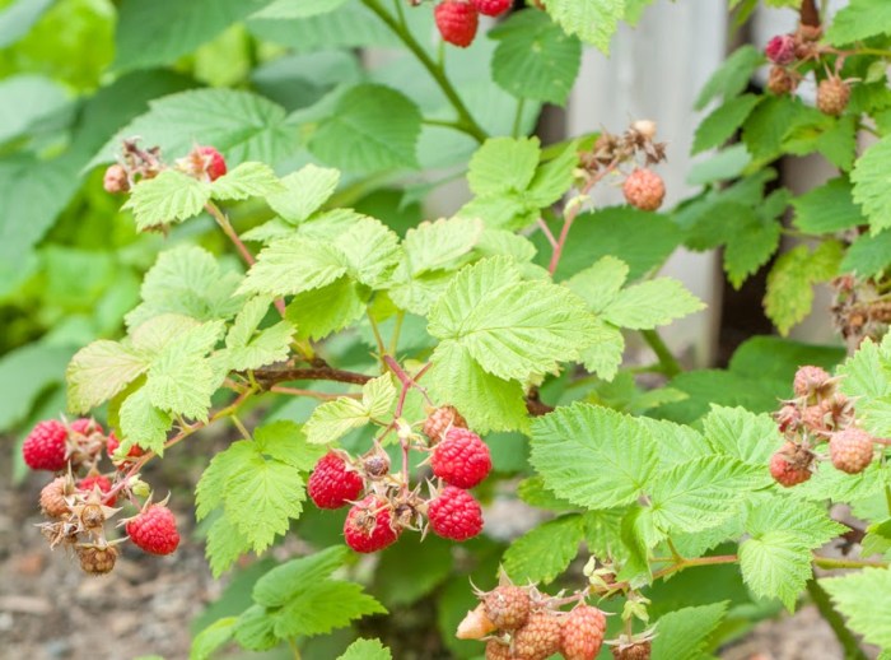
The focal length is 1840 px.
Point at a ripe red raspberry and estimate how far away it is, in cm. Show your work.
Pixel: (461, 459)
Endpoints: (439, 442), (484, 478)
Span in pixels = sqrt((484 - 439)**2 + (478 - 442)**2) = 58 px
Real span ~ 1.8 cm
Depth = focal length * real span / span in pixels = 1840 * 1.8 / 58 = 57.1 cm
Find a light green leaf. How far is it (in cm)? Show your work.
Pixel: (511, 320)
Endpoints: (438, 301), (587, 339)
Span in pixels = sqrt((587 - 438)**2 + (339 - 301)**2) = 154 px
Real span ~ 5.3 cm
Depth = focal length * real span / span in pixels = 1840 * 5.3 / 154 = 63.3 cm
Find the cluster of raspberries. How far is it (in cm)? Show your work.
Pixel: (395, 495)
Endpoints: (317, 506), (490, 466)
Span in pixels = sqrt((490 - 317)**2 + (506 - 466)**2) = 178 px
Real span ~ 5.8 cm
Depth = focal length * real span / span in pixels = 1840 * 5.8 / 178 = 60.0 cm
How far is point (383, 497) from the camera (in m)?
0.599
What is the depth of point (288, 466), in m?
0.667
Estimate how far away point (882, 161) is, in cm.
73.1
